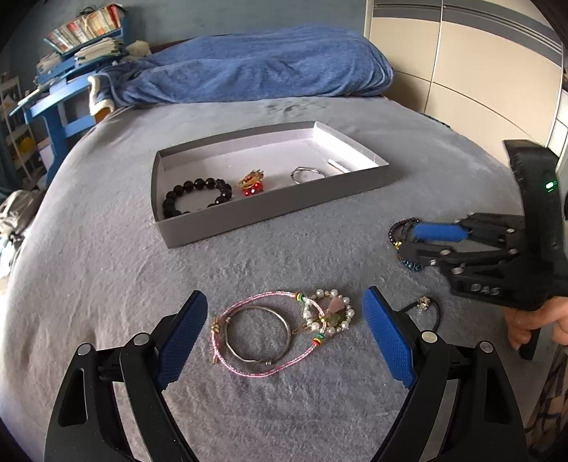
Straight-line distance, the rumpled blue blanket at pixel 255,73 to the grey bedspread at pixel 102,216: 82.3 cm.
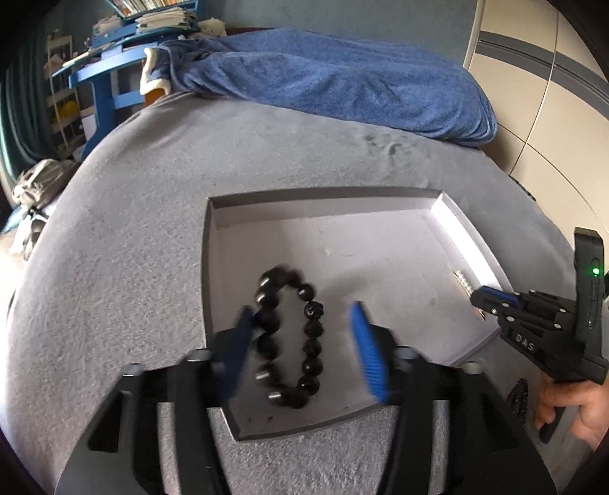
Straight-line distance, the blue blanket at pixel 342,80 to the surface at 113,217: 75.5 cm.
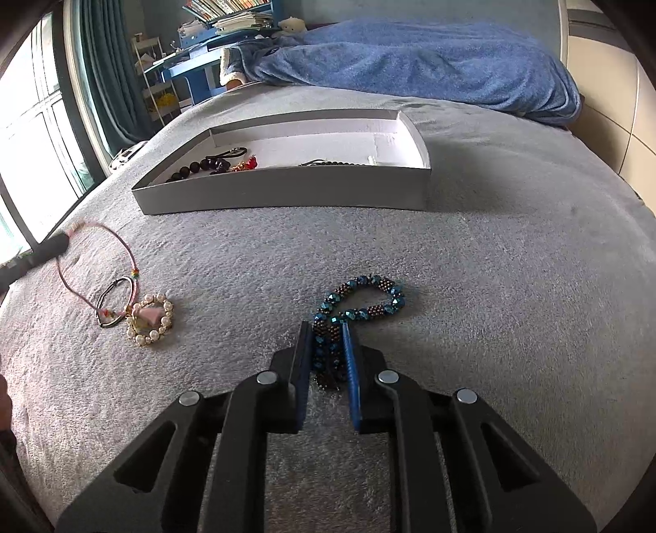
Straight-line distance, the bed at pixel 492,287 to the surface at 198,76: 211.9 cm.
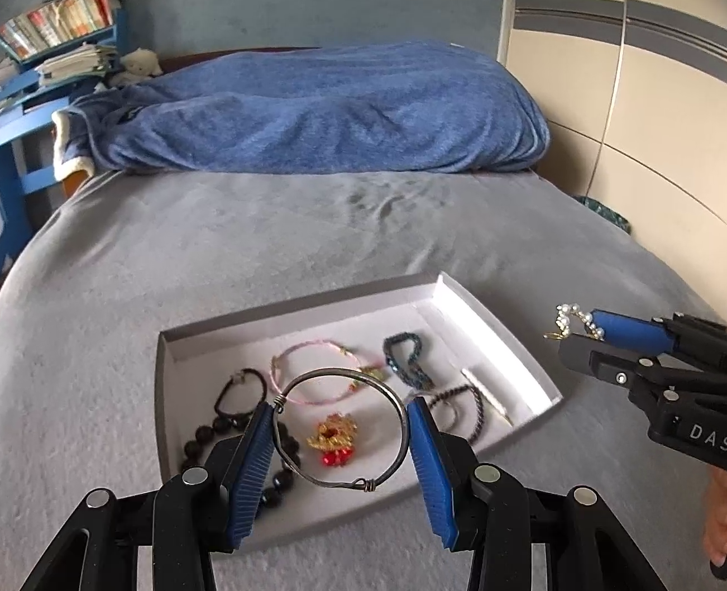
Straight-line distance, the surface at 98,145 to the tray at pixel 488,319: 89.0 cm.
